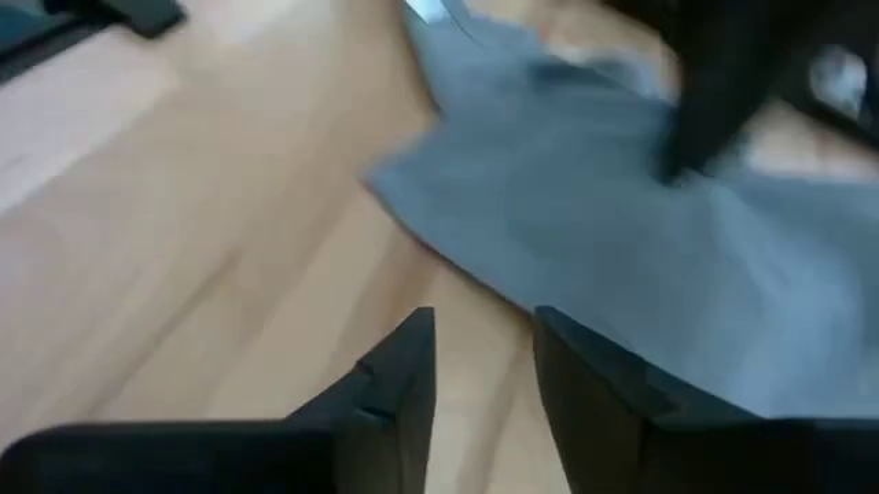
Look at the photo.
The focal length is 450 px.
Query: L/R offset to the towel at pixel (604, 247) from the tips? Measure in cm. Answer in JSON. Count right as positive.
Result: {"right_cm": 6.0}
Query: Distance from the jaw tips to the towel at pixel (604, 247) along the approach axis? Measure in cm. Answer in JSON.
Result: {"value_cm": 8.4}
